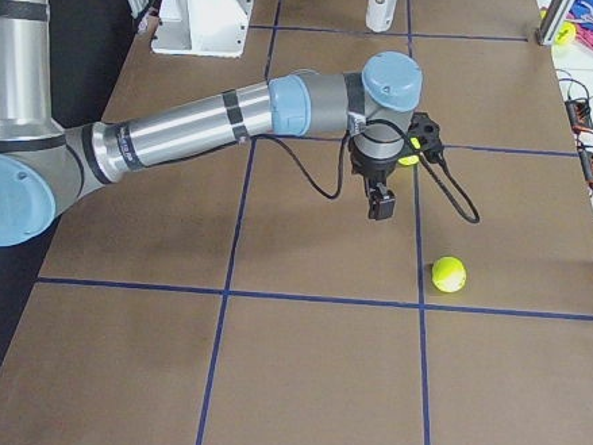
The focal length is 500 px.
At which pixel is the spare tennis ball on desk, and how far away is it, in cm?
(566, 31), 154.9 cm
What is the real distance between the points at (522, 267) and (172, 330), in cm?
73.0
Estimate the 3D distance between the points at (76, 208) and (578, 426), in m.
1.097
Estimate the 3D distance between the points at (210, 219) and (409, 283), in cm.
45.7
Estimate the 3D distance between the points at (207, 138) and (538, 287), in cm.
74.5
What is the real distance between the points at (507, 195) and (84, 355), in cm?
95.0
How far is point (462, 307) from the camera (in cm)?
100.4
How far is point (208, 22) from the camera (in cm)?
141.6
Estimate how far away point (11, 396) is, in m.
0.911
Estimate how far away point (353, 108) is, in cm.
61.7
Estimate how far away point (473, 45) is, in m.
1.437
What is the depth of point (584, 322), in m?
0.985
